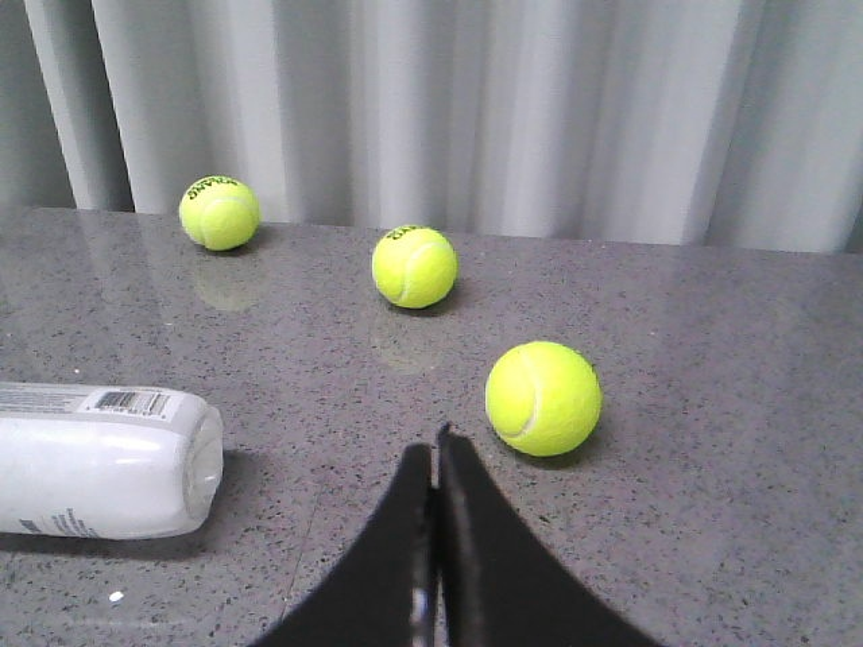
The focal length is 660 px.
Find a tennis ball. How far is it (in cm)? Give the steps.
Pixel: (544, 394)
Endpoints: (486, 398), (602, 398)
Size in the image = 602 − 486 = 116 px
True size ≈ 6.6 cm
Depth = focal length × true size / size in the image = 660 × 6.6 / 116 = 37.6 cm
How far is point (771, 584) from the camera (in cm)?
32.8
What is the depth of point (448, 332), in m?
0.512
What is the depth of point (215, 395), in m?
0.438
